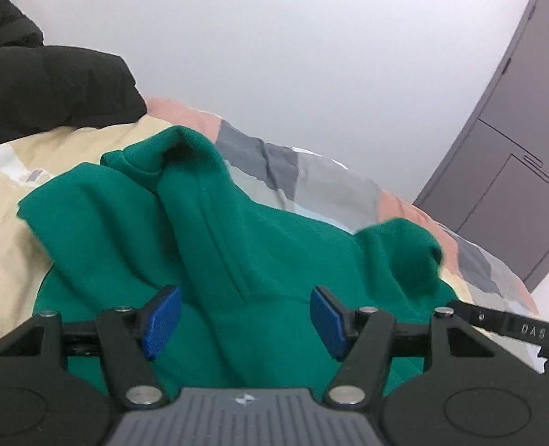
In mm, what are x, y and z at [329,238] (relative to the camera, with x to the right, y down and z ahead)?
(65, 18, 399)

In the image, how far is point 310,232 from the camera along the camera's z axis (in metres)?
0.391

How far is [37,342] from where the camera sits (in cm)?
7.6

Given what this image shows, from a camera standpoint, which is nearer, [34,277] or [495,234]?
[34,277]

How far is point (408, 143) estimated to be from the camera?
5.675 ft

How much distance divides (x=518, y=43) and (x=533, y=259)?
1.203m

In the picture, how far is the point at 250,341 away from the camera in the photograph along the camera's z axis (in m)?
0.208

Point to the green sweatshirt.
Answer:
[248,237]

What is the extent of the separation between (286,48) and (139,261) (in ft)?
4.661

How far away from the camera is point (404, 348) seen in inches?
3.85

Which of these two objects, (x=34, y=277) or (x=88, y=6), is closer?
(x=34, y=277)

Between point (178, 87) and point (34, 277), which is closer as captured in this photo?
point (34, 277)

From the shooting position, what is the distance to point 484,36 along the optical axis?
4.578ft

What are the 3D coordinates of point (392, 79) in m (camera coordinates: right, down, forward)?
(0.590, -0.698, 1.521)

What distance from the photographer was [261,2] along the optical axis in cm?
126.4

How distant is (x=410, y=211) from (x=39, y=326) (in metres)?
0.666

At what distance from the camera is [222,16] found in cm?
128.0

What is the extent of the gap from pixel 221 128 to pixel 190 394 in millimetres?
582
